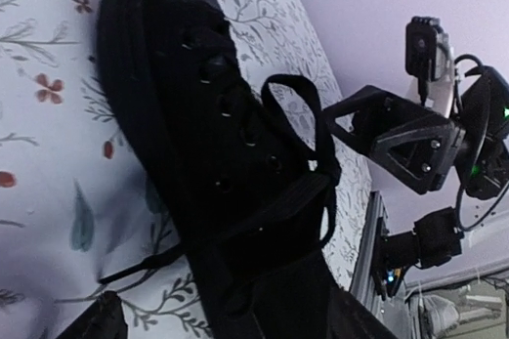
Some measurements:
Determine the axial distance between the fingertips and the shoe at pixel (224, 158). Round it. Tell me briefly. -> About 6 centimetres, forward only.
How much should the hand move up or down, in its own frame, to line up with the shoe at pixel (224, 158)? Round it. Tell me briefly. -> Shift 2 centimetres up.
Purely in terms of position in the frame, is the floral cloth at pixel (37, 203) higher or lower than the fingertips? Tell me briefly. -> The floral cloth at pixel (37, 203) is higher in the frame.
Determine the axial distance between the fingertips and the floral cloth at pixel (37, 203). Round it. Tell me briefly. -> About 2 centimetres, forward only.
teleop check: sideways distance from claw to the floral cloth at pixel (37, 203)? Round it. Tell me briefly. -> I'd say 7 centimetres left.
